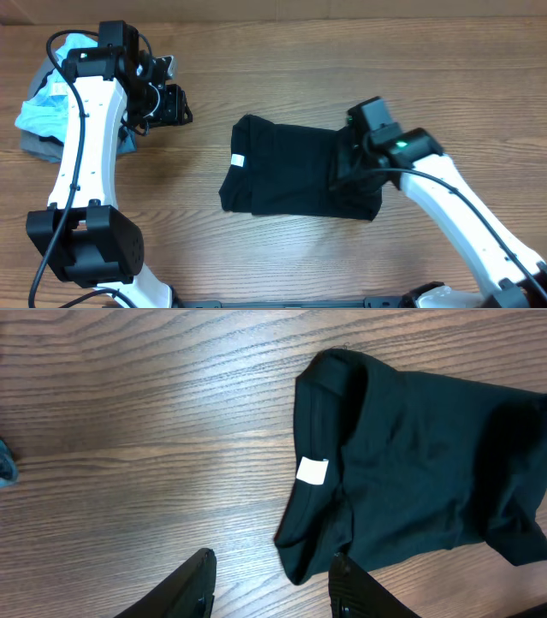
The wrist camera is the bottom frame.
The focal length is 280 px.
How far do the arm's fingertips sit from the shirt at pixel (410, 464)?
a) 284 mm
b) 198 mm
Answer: a) 284 mm
